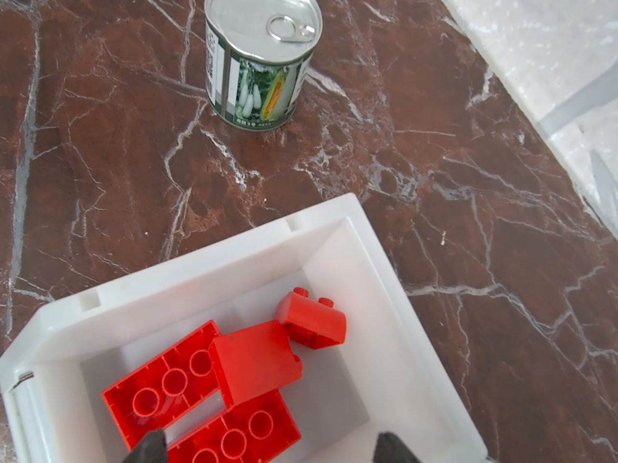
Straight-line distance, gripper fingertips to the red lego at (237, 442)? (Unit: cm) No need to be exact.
9
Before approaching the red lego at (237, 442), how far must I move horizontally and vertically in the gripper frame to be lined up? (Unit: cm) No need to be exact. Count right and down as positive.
-1, 7
